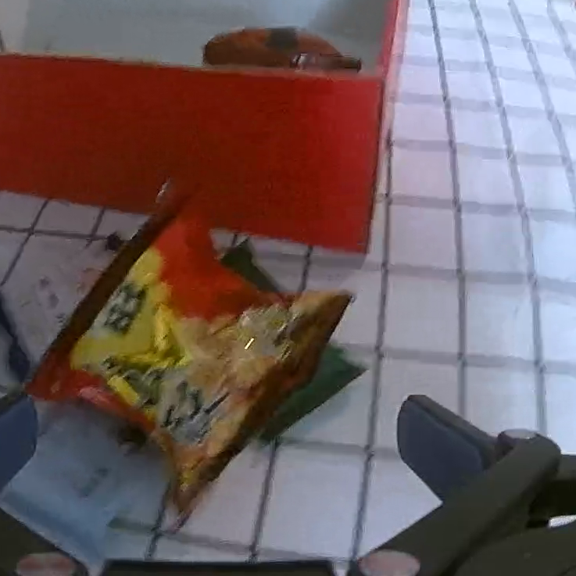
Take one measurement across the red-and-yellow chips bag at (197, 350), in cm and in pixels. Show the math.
Actual size ≈ 8.2 cm
Opposite edges: (102, 275), (274, 410)
Apparent size = √((274 − 102)² + (410 − 275)²) = 219 px
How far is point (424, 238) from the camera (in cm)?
28.7
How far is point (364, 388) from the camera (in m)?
0.241
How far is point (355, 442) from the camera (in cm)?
22.8
